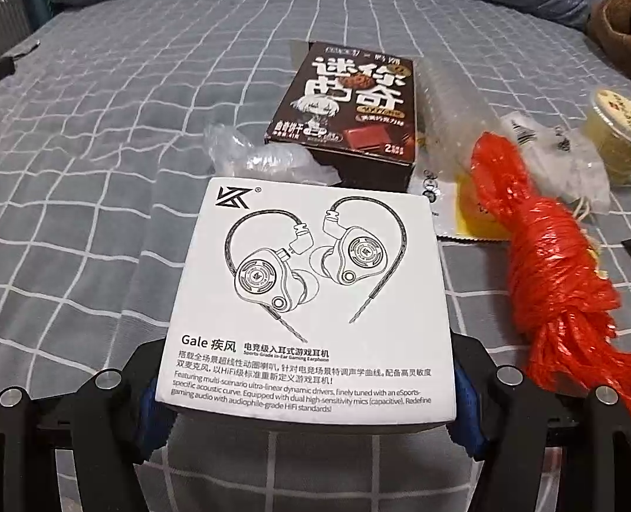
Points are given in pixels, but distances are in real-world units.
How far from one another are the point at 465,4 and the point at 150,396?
2.936 feet

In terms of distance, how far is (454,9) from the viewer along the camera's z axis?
58.9cm

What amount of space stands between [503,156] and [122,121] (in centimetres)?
31.8

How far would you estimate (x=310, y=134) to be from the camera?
0.204m

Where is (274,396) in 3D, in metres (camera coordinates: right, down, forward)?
(-0.009, 0.031, 0.076)

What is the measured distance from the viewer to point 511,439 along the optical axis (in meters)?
0.058

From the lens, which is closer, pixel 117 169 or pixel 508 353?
pixel 508 353

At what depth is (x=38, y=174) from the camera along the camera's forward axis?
236 millimetres

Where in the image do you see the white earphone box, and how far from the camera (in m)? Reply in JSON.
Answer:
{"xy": [311, 298], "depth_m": 0.088}

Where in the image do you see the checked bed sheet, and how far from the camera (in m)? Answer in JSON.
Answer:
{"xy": [75, 198], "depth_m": 0.222}

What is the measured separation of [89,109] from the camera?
0.306 meters

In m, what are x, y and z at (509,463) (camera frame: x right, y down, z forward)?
(0.036, 0.040, 0.052)

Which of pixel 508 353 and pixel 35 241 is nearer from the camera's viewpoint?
pixel 508 353

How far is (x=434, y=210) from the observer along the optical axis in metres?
0.228

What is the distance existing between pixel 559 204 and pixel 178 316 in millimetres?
194

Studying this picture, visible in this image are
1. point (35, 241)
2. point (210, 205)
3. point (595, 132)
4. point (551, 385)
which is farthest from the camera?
point (595, 132)

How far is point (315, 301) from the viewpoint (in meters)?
0.088

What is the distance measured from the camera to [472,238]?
0.215 meters

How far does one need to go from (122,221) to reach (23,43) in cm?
76.4
